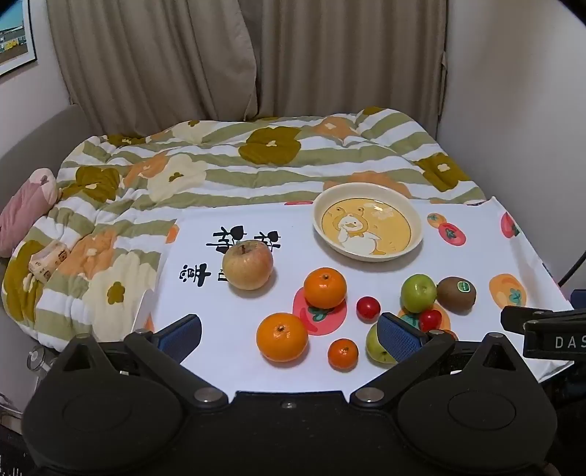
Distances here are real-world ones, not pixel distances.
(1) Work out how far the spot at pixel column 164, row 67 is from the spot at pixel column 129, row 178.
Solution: 25.2 inches
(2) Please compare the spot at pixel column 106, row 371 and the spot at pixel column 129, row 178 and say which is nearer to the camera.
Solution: The spot at pixel column 106, row 371
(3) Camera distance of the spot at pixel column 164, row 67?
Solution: 41.5 inches
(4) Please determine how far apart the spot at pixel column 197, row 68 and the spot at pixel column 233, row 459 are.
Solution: 58.3 inches
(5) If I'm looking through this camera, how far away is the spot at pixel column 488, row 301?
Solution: 13.8 inches
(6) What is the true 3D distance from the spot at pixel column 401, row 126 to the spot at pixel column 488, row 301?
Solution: 38.4 inches
